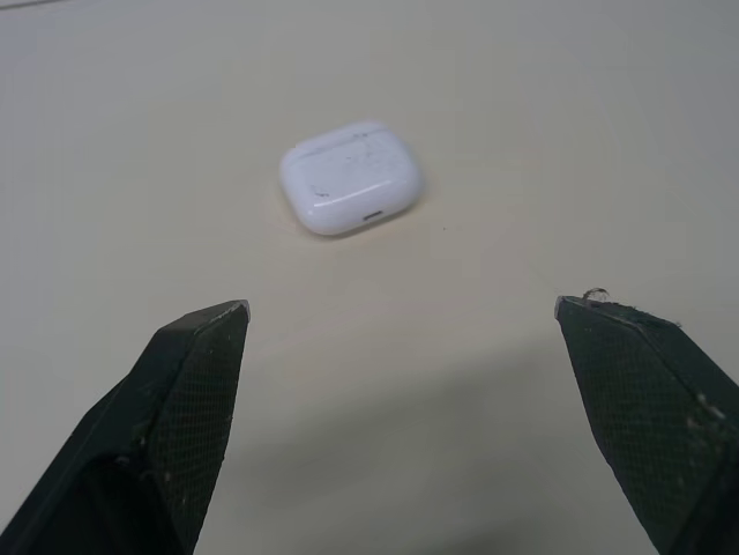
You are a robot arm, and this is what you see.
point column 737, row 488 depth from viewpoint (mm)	55
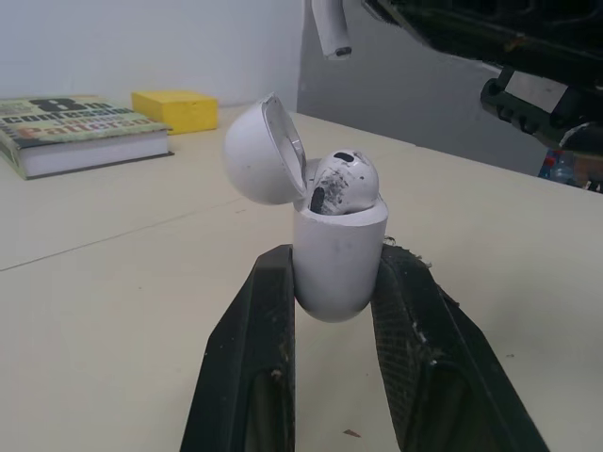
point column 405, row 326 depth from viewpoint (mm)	66
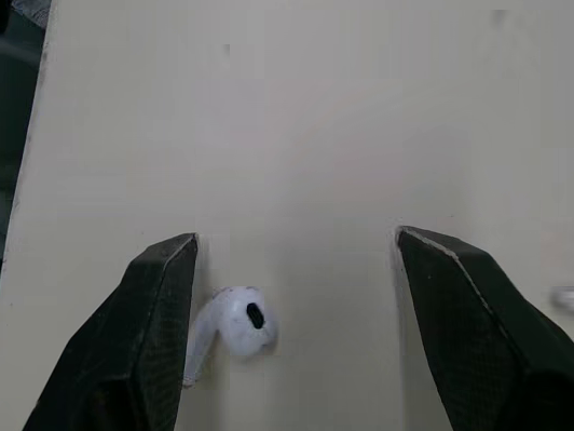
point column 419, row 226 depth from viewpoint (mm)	110
